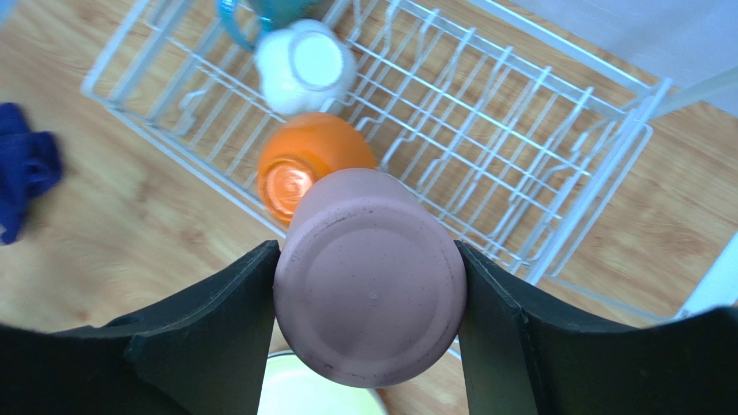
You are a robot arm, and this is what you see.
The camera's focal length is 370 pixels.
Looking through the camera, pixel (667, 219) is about 38.0 centimetres away.
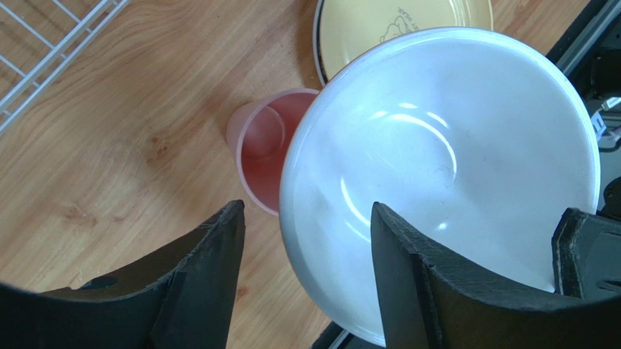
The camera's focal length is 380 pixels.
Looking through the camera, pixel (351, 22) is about 36.6 centimetres away.
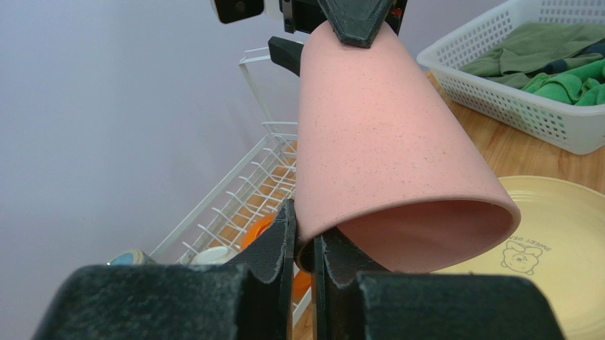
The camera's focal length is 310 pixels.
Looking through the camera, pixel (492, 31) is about 60.0 centimetres away.
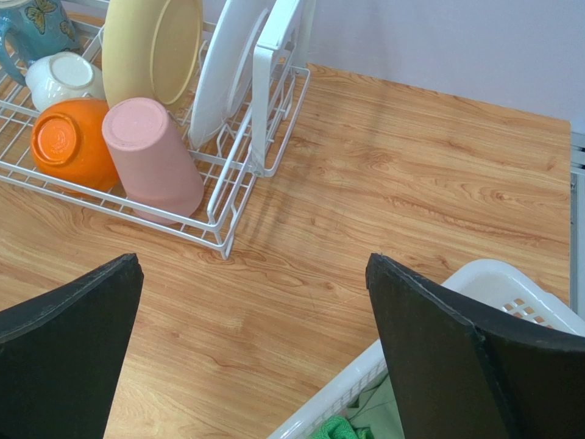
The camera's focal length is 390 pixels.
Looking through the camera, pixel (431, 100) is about 59.4 centimetres away.
